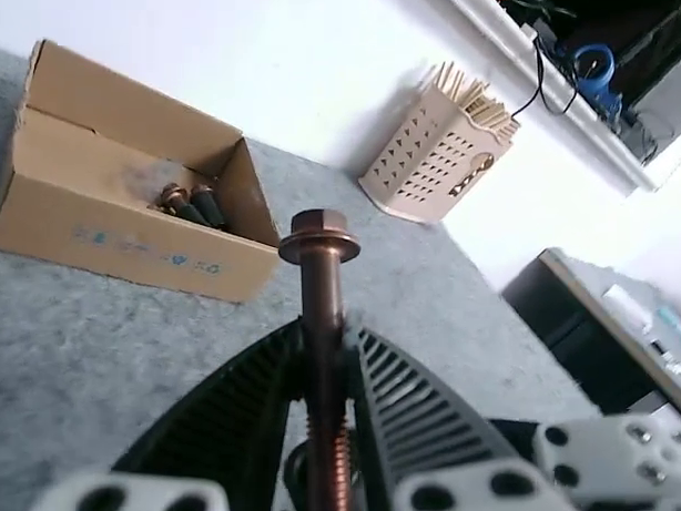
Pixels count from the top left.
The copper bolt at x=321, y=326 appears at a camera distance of 11.6 centimetres.
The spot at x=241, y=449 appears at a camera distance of 8.8 centimetres.
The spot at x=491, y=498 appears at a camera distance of 7.2 centimetres.
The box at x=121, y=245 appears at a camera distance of 27.0 centimetres.
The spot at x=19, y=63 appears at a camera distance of 38.5 centimetres.
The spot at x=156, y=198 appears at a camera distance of 36.2 centimetres.
